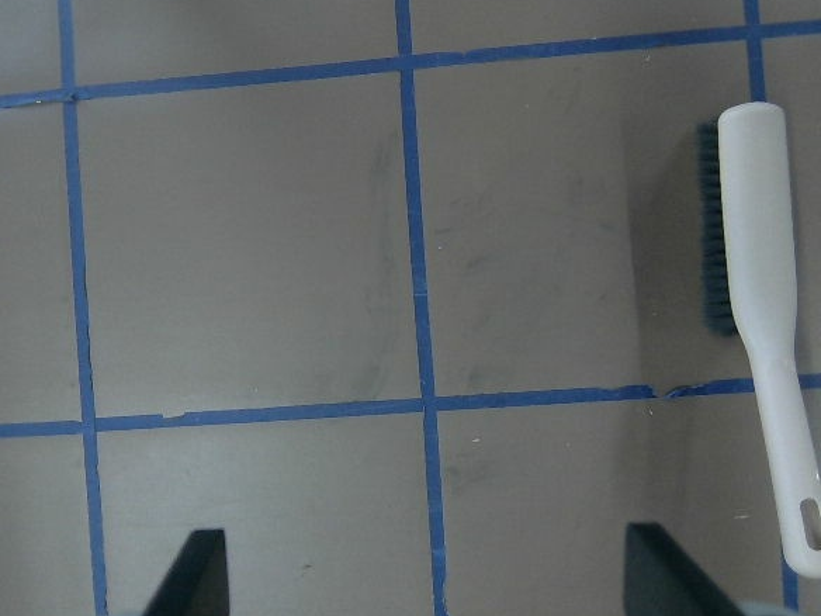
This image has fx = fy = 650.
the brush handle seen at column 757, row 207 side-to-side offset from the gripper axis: right 0.22 m
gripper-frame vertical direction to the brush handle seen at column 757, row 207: up
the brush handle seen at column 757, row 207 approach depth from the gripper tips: 0.24 m
